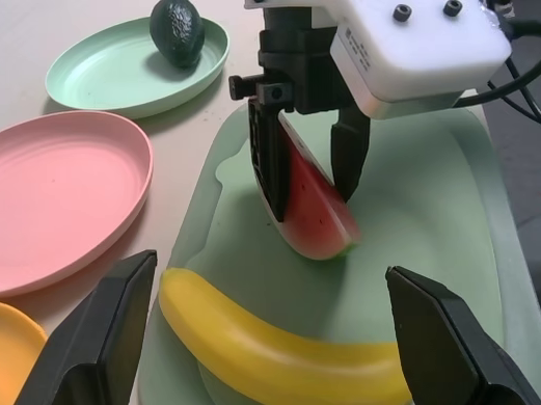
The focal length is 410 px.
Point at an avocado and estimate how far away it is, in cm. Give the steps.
Pixel: (177, 23)
Edges: (151, 34), (204, 34)
Apparent size = 204 - 151 = 53 px
Physical size ≈ 5.8 cm
Distance = focal length · physical size / apparent size = 410 · 5.8 / 53 = 44.9 cm
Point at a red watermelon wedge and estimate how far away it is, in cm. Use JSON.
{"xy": [319, 227], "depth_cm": 23.8}
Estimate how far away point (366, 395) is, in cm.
17.6
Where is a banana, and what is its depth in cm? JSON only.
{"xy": [303, 378], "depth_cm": 18.0}
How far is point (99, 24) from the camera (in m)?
0.565
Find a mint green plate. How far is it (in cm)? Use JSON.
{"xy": [114, 72], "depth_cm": 46.7}
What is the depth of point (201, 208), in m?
0.312
